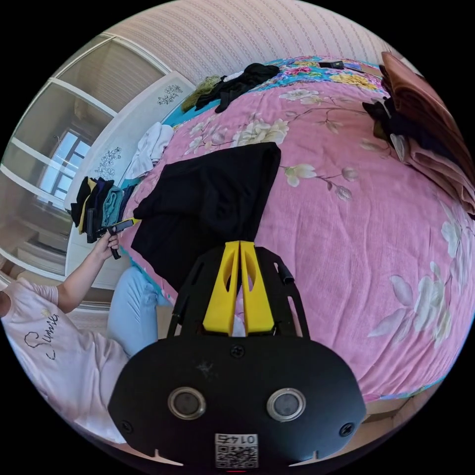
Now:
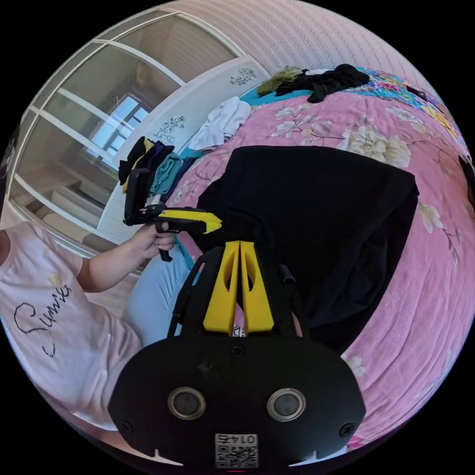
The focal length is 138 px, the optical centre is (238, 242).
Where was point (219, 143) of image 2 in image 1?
[150, 169]
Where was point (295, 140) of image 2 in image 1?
[199, 153]
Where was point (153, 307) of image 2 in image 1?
[127, 319]
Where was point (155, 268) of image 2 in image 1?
[121, 289]
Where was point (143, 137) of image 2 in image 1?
[86, 177]
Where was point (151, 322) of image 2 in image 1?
[129, 332]
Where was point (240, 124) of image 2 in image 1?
[165, 147]
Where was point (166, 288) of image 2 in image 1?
[133, 302]
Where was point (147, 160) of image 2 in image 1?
[93, 199]
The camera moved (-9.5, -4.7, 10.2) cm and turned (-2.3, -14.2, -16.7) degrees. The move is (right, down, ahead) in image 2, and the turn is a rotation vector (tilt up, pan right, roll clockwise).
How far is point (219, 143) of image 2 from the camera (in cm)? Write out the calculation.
In image 1: (150, 169)
Lens distortion: too large to triangulate
Estimated depth: about 53.9 cm
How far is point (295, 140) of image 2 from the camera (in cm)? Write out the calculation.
In image 1: (199, 153)
Lens distortion: too large to triangulate
Estimated depth: about 30.5 cm
